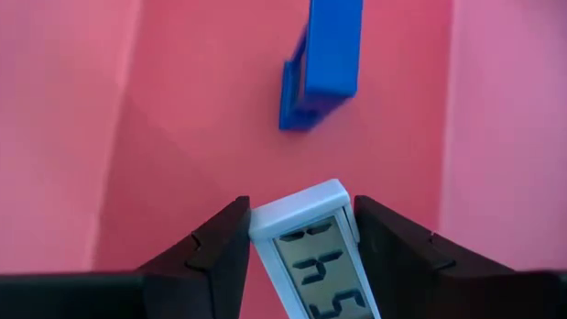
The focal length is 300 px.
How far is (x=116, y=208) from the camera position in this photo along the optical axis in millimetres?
134

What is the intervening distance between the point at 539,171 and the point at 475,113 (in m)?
0.049

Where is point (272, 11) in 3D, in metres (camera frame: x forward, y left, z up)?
(0.153, 0.006, 0.077)

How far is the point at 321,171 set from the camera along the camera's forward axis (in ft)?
0.492

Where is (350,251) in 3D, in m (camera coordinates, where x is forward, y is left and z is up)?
(0.099, -0.022, -0.030)

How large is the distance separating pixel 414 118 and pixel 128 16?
0.154 m

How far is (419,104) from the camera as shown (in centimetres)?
16.2

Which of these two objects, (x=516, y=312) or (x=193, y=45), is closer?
(x=516, y=312)

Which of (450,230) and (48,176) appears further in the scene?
(450,230)

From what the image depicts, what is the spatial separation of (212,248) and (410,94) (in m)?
0.139

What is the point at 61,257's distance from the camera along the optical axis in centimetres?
12.8

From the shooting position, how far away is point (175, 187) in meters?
0.138

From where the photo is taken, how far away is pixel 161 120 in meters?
0.140

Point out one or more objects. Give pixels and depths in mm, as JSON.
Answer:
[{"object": "small white digital clock", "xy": [309, 261], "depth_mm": 100}]

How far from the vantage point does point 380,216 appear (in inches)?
3.42

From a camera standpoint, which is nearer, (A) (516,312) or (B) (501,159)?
(A) (516,312)

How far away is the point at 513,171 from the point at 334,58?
0.451ft

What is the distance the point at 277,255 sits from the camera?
0.322 feet
